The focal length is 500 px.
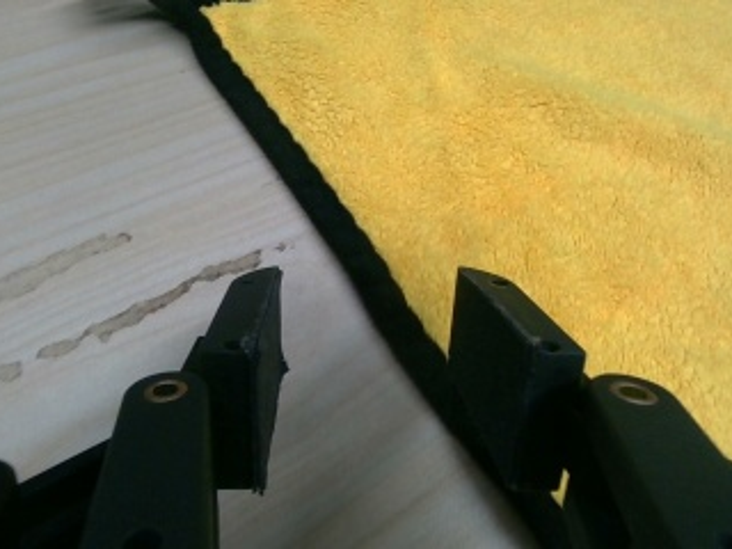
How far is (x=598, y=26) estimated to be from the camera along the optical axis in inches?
8.05

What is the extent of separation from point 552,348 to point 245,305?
1.92 inches

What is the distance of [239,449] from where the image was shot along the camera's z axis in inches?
2.87

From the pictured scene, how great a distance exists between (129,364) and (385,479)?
0.067 metres

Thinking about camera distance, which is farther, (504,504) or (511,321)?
(504,504)

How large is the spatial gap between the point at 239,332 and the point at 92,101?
12.8cm

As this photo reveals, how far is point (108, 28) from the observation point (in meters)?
0.175

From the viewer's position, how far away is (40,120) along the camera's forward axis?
151 mm

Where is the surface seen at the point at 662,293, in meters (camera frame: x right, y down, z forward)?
(0.083, 0.005, 0.146)

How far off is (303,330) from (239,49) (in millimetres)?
112

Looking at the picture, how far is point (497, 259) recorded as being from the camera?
0.476ft

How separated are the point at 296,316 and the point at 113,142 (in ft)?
0.275

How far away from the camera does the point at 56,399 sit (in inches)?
4.38

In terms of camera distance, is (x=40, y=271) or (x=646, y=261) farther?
(x=646, y=261)

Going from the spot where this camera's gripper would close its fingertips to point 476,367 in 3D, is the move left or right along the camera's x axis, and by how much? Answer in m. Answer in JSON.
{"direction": "right", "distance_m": 0.019}

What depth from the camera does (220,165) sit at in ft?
0.493

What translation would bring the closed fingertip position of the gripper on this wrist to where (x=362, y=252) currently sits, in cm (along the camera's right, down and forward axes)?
(-0.2, -1.3, 2.8)

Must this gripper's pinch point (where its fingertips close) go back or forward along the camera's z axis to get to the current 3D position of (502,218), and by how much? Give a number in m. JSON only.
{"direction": "forward", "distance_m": 0.040}

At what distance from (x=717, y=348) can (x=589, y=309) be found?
0.034 m

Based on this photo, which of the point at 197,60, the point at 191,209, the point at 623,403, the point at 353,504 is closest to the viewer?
the point at 623,403

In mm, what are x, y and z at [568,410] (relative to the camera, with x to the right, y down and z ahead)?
(29, 20, 75)

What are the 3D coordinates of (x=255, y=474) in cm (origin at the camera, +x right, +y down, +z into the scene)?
(-1.7, 3.0, 7.4)

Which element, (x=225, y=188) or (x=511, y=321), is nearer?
(x=511, y=321)

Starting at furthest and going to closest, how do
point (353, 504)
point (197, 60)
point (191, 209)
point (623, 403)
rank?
point (197, 60), point (191, 209), point (353, 504), point (623, 403)

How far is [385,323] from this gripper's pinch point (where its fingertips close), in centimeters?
2.0

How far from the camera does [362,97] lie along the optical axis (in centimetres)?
17.1

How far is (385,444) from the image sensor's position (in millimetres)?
117
